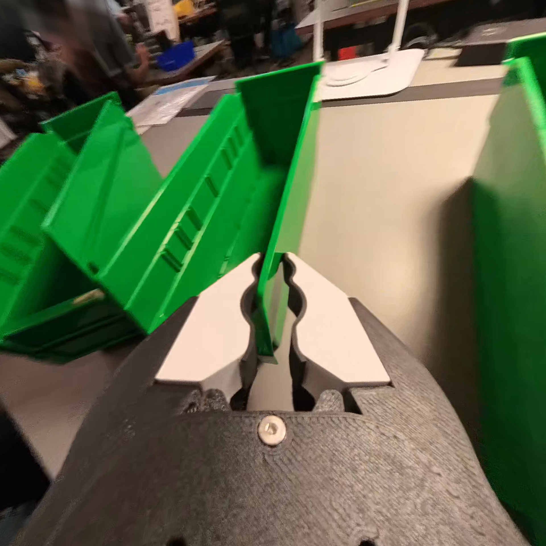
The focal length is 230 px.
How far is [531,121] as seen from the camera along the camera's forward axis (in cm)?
12.4

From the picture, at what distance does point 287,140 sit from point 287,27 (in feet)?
14.596

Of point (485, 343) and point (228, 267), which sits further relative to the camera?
point (228, 267)

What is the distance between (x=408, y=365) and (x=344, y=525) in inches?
1.76

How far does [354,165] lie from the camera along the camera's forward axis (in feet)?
0.961

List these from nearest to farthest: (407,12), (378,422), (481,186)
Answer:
(378,422) < (481,186) < (407,12)

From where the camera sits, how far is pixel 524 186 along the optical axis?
0.406 feet

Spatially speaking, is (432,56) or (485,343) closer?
(485,343)

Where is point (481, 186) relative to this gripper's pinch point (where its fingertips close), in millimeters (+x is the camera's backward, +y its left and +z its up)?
(-42, -179, 59)

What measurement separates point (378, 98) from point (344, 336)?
446 mm

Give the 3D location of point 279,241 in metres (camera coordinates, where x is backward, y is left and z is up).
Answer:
(-0.135, -0.004, 0.018)

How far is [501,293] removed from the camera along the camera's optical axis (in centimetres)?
13.4

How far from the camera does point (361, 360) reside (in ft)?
0.232

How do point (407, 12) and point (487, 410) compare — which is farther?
point (407, 12)

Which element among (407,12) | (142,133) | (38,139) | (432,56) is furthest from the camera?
(407,12)

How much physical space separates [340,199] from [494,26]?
385 mm

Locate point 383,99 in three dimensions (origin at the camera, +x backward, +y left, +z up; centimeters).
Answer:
(-36.3, -17.5, 27.4)

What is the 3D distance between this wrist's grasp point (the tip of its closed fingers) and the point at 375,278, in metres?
0.106

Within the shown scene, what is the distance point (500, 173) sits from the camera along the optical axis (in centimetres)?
16.0

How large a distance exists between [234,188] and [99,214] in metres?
0.129

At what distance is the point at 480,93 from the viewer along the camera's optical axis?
30.8cm

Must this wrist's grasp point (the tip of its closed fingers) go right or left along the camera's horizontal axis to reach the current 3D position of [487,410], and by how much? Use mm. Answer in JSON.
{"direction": "right", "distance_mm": 125}

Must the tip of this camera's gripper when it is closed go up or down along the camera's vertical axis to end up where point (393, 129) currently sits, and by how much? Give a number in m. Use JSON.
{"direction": "up", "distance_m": 0.182}

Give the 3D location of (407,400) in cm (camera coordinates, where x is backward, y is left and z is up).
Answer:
(-6.0, -3.5, -3.4)

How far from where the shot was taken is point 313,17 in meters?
1.340

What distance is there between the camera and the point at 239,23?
9.734 ft

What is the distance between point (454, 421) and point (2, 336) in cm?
26.1
